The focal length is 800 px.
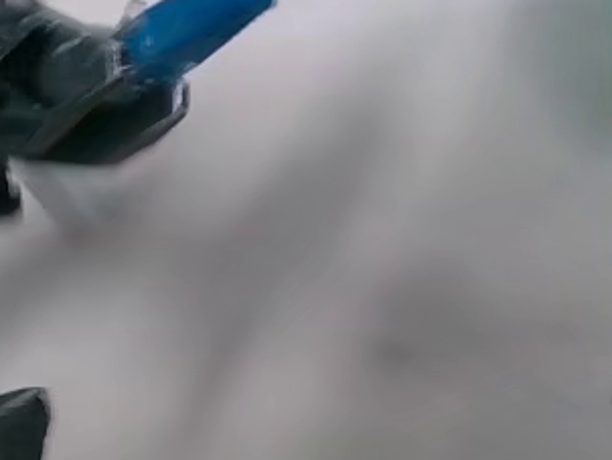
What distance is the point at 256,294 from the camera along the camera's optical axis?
0.827ft

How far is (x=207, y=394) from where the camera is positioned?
0.753 ft

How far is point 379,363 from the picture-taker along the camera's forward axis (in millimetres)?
212

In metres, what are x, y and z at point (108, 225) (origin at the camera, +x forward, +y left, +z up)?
(0.320, 0.079, 0.001)

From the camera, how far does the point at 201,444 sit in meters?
0.22

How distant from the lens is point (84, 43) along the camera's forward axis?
0.14m

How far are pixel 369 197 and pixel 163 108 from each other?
127 millimetres

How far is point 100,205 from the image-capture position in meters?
0.33

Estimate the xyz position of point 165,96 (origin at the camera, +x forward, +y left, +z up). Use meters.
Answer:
(0.144, 0.025, 0.023)

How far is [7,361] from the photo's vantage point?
28.4 centimetres

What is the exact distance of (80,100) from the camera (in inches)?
5.44

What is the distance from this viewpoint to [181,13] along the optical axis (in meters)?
0.13

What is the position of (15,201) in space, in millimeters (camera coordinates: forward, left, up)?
(193, 71, 7)
